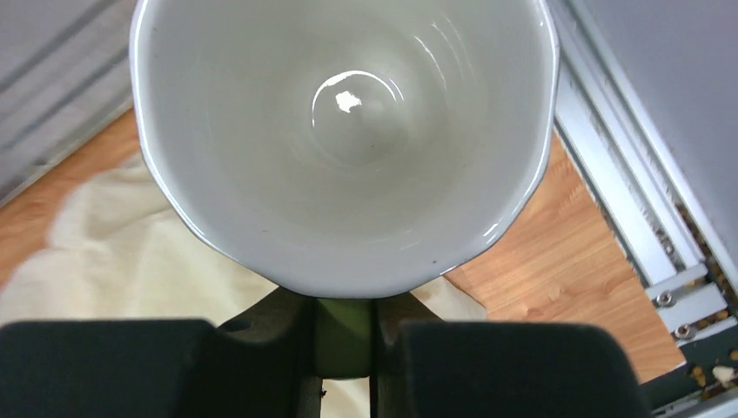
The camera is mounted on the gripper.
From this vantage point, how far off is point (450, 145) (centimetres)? 9.6 centimetres.
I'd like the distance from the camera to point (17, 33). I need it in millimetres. 320 millimetres.
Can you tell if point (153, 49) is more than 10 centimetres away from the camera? No.
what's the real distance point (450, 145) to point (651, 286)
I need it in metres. 0.296 metres.
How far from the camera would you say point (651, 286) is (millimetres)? 294 millimetres.
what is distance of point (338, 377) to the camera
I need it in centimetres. 9.1 centimetres.
